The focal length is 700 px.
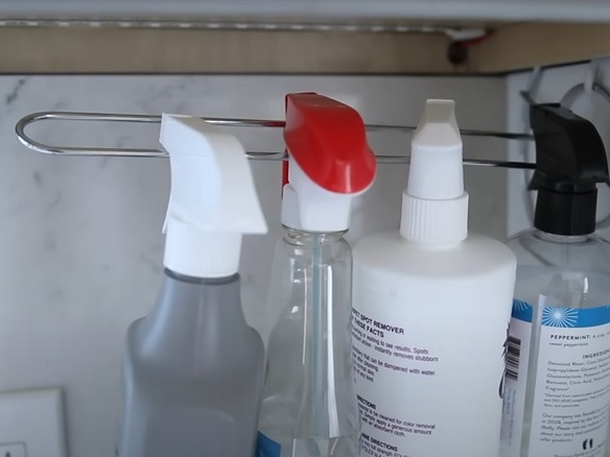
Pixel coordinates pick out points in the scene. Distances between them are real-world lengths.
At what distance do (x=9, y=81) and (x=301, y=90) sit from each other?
7.7 inches

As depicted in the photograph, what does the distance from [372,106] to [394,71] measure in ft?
0.10

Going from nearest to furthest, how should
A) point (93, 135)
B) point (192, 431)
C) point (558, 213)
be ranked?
point (192, 431) → point (558, 213) → point (93, 135)

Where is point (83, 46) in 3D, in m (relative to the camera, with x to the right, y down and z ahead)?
(-0.15, -0.12, 0.46)

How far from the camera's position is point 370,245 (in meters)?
0.39

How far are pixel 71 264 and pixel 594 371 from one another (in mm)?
332

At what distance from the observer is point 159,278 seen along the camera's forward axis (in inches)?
19.2

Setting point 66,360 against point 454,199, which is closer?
point 454,199

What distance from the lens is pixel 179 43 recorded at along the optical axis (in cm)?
47

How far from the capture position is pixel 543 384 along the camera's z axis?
395 mm

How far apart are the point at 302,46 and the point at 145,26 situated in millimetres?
109

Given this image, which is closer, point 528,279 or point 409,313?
point 409,313

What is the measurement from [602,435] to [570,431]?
26 mm

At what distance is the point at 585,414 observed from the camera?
0.40 metres

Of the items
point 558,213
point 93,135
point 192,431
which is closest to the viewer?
point 192,431

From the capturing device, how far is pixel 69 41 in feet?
1.51

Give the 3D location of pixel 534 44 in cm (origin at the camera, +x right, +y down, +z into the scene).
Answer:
(15, -12, 47)

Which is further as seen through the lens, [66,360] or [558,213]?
[66,360]

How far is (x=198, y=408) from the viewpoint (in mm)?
315

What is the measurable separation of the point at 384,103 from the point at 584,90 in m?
0.13

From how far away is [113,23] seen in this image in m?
0.46

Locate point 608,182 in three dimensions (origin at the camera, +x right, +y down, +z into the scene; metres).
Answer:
(0.16, -0.03, 0.39)

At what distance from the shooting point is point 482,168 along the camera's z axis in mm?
540
